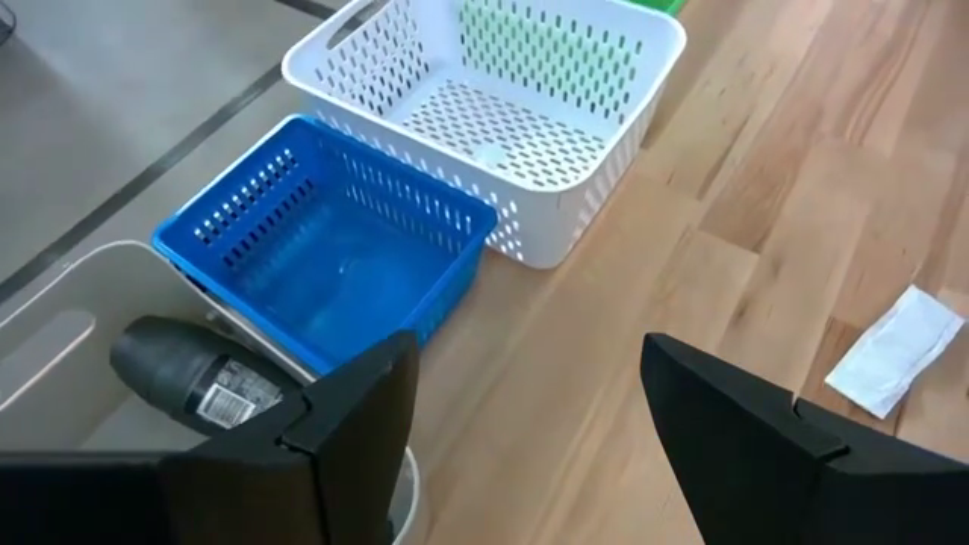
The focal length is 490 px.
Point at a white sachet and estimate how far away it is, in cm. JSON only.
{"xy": [892, 351], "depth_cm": 24.8}
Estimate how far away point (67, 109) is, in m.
1.79
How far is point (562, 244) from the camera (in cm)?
27.0
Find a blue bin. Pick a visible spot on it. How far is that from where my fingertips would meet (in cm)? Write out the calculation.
Where the fingertips would meet: at (532, 362), depth: about 11.0 cm
Blue bin: at (326, 249), depth: about 31.1 cm
Ahead = object depth - fingertip depth = 31.1 - 11.0 = 20.1 cm
Right of the fingertips: about -11.2 cm
Down from the fingertips: about -3.7 cm
Total distance = sqrt(ahead^2 + right^2 + down^2) = sqrt(20.1^2 + (-11.2)^2 + (-3.7)^2) = 23.3 cm
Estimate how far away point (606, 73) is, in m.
0.32
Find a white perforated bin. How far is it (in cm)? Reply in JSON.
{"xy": [500, 105], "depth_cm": 36.4}
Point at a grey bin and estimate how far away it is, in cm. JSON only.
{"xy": [59, 327], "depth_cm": 22.7}
